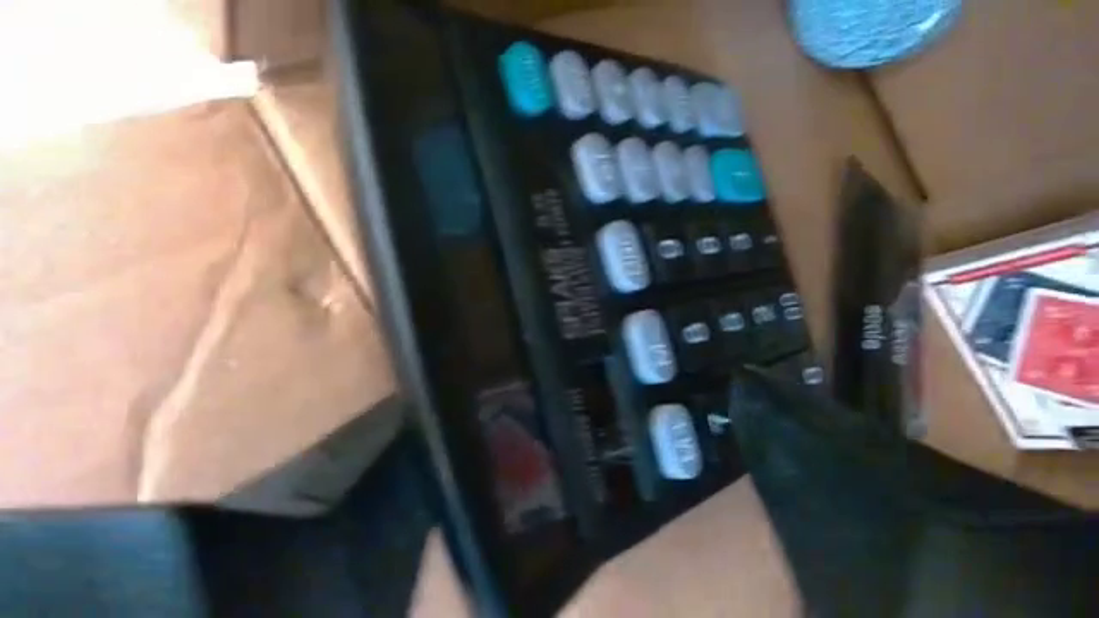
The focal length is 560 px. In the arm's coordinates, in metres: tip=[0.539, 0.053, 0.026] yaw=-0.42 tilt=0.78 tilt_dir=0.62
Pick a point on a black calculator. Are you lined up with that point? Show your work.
Black calculator: at (600, 294)
Going straight down, the gripper lands at: (604, 405)
Offset right in the picture ≈ -0.005 m
Offset up in the picture ≈ 0.020 m
Picture right, in the arm's axes = (cos(yaw), sin(yaw)) = (cos(-0.42), sin(-0.42)) = (0.913, -0.408)
Picture up, in the arm's axes = (-sin(yaw), cos(yaw)) = (0.408, 0.913)
Move = offset right × picture right + offset up × picture up = -0.005 × (0.913, -0.408) + 0.020 × (0.408, 0.913) = (0.004, 0.020) m
New position = tip + move = (0.539, 0.053) + (0.004, 0.020) = (0.543, 0.073) m
Distance to move = √(0.004² + 0.020²) = 0.02040 m
Lined up (within 0.02 m)? 0.02040 ≥ 0.02, so no
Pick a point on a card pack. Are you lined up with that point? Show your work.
Card pack: at (1031, 335)
Going straight down, the gripper lands at: (604, 405)
Offset right in the picture ≈ 0.231 m
Offset up in the picture ≈ 0.045 m
Picture right, in the arm's axes = (cos(yaw), sin(yaw)) = (cos(-0.42), sin(-0.42)) = (0.913, -0.408)
Picture up, in the arm's axes = (-sin(yaw), cos(yaw)) = (0.408, 0.913)
Move = offset right × picture right + offset up × picture up = 0.231 × (0.913, -0.408) + 0.045 × (0.408, 0.913) = (0.229, -0.053) m
New position = tip + move = (0.539, 0.053) + (0.229, -0.053) = (0.768, 0.000) m
Distance to move = √(0.229² + (-0.053)²) = 0.235 m
Lined up (within 0.02 m)? 0.235 ≥ 0.02, so no
